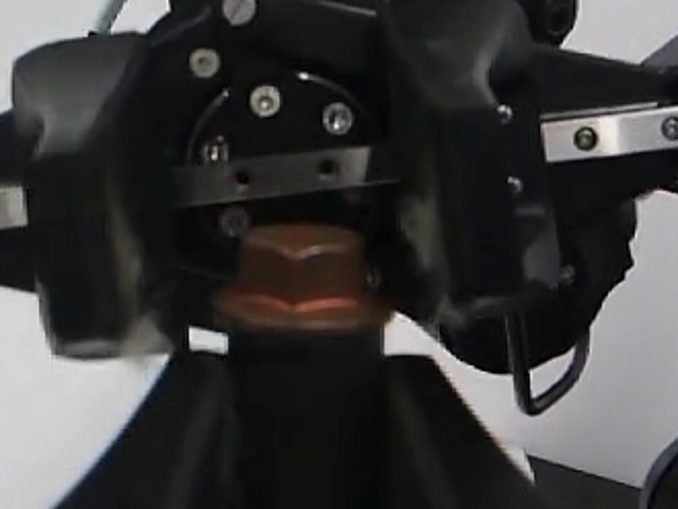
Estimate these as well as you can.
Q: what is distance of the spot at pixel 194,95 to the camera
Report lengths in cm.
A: Roughly 17.7cm from the viewpoint.
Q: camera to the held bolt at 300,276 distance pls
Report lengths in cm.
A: I'd estimate 10.6cm.
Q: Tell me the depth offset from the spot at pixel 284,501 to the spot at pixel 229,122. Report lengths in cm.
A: Looks like 7.0cm.
